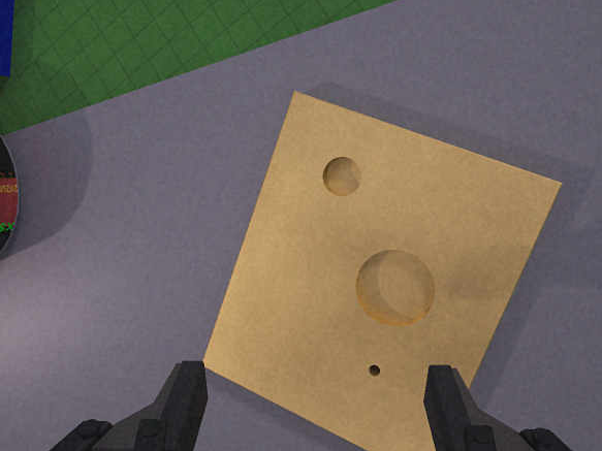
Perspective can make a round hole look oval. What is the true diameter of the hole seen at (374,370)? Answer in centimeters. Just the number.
0.4
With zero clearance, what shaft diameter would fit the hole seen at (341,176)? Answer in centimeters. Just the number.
1.5
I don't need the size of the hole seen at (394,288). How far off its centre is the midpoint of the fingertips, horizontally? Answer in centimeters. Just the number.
2.8
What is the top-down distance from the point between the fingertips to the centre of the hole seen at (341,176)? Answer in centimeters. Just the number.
6.2
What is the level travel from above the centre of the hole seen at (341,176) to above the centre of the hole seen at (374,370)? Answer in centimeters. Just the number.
7.6
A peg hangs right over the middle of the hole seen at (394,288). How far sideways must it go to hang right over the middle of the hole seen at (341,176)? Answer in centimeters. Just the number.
4.7
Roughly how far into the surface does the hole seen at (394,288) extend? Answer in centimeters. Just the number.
0.5
